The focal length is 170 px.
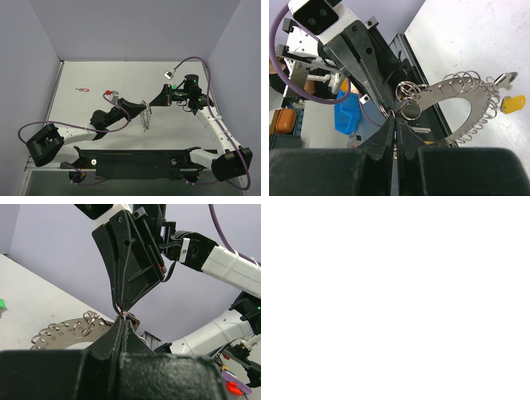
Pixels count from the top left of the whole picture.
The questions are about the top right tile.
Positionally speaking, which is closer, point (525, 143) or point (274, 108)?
point (525, 143)

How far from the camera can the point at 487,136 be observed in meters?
0.36

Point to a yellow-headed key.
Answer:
[513, 104]

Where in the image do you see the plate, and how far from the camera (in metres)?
[457,106], 0.446 metres

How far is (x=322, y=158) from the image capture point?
0.03 m

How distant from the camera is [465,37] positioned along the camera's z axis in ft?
1.55

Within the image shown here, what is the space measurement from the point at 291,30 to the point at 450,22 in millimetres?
450

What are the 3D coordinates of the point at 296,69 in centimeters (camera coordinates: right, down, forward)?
(-60.2, -16.6, 96.7)

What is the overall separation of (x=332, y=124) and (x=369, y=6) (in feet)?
7.78

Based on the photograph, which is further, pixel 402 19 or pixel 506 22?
pixel 402 19

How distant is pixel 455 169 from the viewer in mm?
31

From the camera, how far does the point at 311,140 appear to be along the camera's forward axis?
235.4 centimetres

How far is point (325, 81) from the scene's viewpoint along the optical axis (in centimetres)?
147.4

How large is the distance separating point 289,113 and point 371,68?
2.70 meters

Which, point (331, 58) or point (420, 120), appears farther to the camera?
point (420, 120)

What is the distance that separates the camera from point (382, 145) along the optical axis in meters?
0.08

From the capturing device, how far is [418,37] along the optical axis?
0.67m

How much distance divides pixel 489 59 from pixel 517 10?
0.12 m

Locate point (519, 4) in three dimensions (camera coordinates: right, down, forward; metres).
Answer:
(0.264, -0.208, 0.369)
